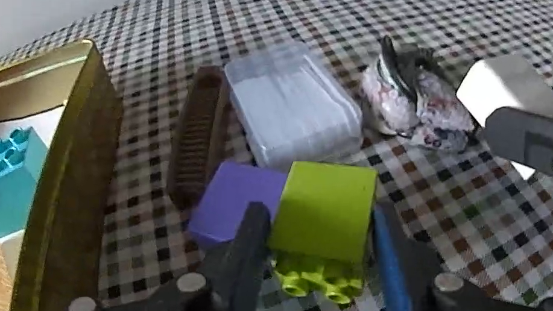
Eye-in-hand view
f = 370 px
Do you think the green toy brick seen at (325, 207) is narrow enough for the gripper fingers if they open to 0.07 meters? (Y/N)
Y
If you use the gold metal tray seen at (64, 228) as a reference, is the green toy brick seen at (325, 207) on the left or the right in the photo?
right
